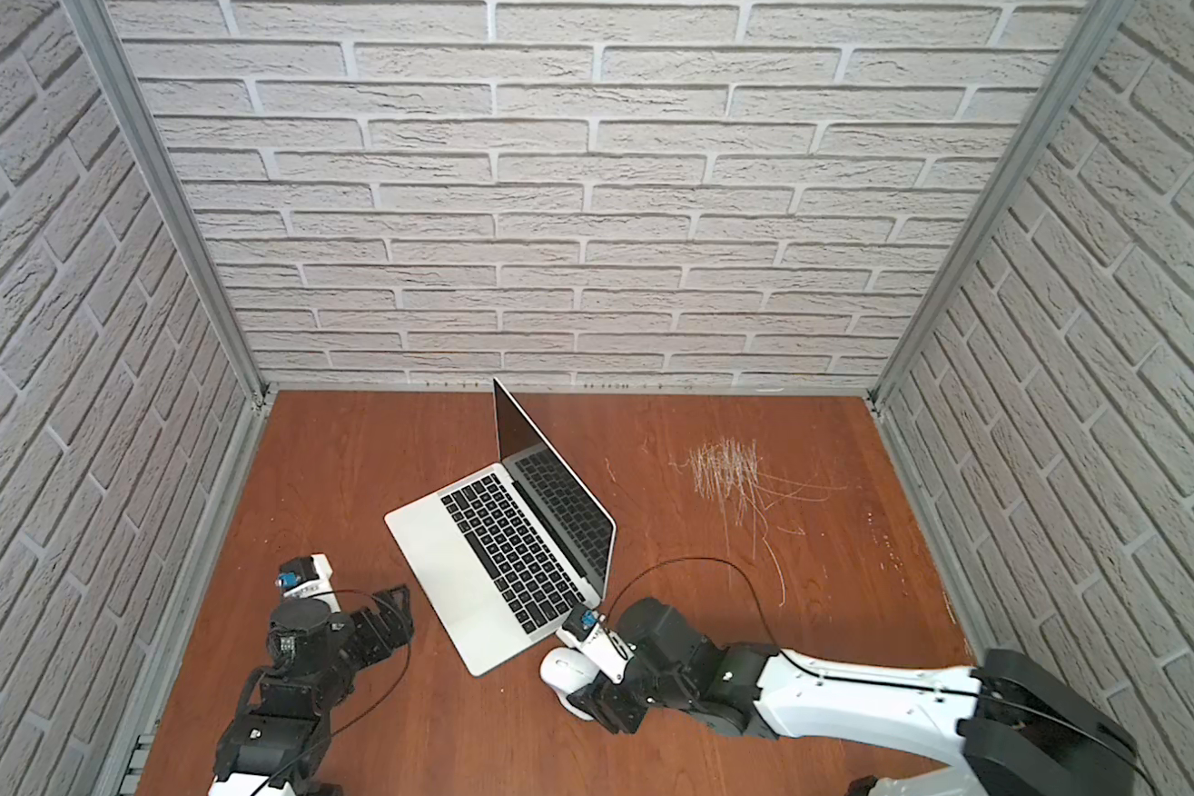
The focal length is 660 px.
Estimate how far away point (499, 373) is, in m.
1.242
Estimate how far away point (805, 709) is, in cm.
56.4
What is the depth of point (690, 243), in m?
1.036
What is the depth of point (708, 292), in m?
1.109
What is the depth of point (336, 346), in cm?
120.2
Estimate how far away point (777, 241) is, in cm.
103.6
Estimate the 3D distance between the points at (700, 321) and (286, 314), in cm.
72.4
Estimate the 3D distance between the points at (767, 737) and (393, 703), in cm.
48.6
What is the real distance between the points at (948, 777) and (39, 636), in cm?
92.3
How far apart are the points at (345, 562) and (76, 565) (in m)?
0.342
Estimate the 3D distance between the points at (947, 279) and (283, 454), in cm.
113.0
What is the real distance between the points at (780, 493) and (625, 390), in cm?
34.8
